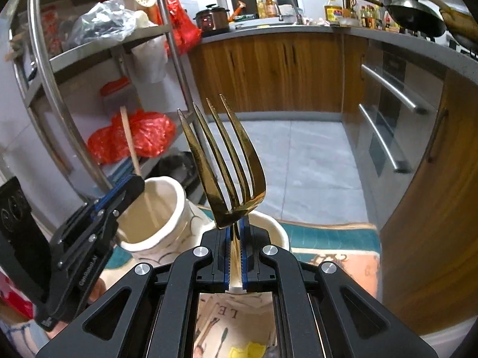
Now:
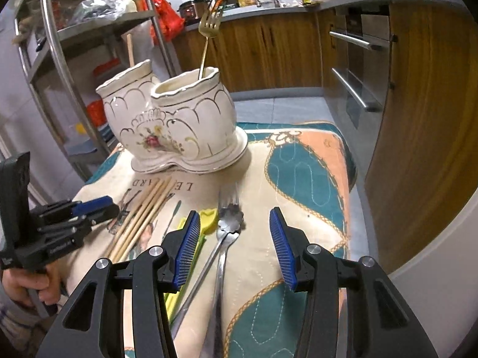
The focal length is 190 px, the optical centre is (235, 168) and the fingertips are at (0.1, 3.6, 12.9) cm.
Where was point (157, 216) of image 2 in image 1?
[205, 339]
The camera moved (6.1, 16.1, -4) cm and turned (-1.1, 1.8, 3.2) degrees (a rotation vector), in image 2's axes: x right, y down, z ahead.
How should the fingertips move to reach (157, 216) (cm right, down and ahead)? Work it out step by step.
Same point in image 1: (205, 339)
Lens distortion: too large to triangulate
Depth ~ 20.7 cm
Right of the camera ~ -9.3 cm
Down from the camera ~ 5.8 cm
Offset = (right, down, depth) - fingertips = (-9.3, 5.8, 20.7) - (0.1, 3.6, 12.9) = (-9.4, 2.2, 7.8) cm
Would the fingertips close on that exact spot? no
